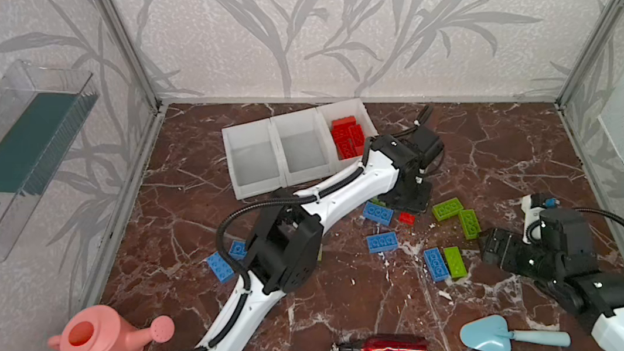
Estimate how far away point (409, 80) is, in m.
1.227
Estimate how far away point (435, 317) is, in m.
0.853
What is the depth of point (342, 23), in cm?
108.5
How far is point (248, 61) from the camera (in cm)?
116.9
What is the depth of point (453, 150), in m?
1.122
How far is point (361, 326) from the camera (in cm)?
84.6
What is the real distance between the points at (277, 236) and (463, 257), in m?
0.481
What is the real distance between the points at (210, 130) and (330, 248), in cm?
47.5
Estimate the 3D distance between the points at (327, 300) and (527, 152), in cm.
63.6
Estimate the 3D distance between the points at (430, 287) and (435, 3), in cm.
65.4
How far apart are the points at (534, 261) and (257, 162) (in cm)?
68.1
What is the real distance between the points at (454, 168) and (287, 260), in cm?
62.5
